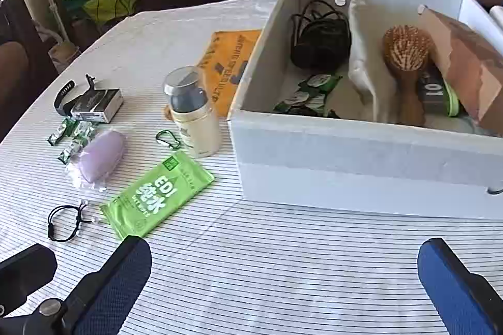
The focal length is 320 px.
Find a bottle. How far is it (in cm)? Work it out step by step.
Position in the image: (192, 115)
Edges: (172, 119), (211, 105)
Size in pixels = √((211 − 172)² + (119 − 105)²) = 41 px
Actual size ≈ 4.5 cm
Depth = focal length × actual size / size in pixels = 320 × 4.5 / 41 = 35.1 cm
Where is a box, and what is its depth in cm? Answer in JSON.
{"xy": [389, 172], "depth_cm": 24.5}
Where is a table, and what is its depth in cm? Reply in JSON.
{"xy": [286, 332], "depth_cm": 22.8}
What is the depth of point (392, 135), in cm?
22.0
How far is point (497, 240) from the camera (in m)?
0.257
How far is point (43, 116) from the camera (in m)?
0.464
